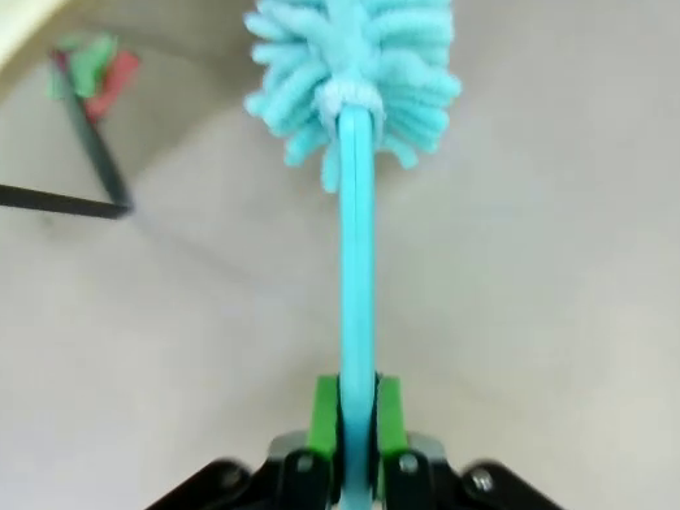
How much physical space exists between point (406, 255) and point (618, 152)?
14.3 cm

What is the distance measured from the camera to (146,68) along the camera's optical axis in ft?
0.893

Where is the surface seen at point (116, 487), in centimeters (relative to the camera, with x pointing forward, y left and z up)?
(27.2, 15.5, -15.8)

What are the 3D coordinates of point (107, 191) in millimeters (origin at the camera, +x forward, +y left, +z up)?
(272, 147, 41)

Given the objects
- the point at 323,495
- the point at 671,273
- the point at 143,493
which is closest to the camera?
the point at 323,495

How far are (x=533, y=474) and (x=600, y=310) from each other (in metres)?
0.106

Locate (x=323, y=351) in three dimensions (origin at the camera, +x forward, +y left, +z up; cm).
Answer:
(25.9, 0.9, -5.4)

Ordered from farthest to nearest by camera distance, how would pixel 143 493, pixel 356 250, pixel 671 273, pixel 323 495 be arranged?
1. pixel 143 493
2. pixel 671 273
3. pixel 356 250
4. pixel 323 495

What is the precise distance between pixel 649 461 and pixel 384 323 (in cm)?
20.1

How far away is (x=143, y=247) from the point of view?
0.270 metres

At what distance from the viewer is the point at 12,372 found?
0.281 metres

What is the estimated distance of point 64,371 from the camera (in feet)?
0.906

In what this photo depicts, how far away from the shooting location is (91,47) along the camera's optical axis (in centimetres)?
27.7

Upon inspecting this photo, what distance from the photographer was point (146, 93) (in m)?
0.272

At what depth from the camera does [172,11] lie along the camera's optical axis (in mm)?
271

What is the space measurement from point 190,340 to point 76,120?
0.552ft

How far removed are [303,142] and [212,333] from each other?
0.149 meters

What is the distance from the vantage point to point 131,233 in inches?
10.67

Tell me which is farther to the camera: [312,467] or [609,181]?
[609,181]

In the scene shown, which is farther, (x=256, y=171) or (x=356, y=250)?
(x=256, y=171)

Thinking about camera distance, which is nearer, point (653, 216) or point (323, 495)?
point (323, 495)

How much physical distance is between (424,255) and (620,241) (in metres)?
0.119

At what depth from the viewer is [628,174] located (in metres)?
0.242
